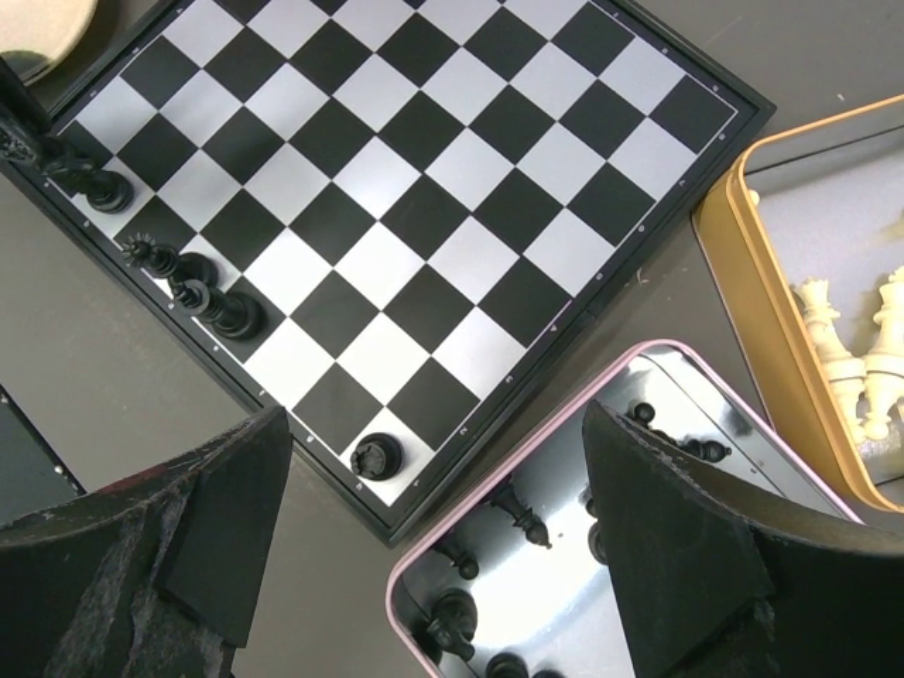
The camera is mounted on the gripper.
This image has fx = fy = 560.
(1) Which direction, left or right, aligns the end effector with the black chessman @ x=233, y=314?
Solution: left
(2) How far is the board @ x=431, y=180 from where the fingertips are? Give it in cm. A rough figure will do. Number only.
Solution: 19
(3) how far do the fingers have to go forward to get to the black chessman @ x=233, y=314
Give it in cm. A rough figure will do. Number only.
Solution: 11
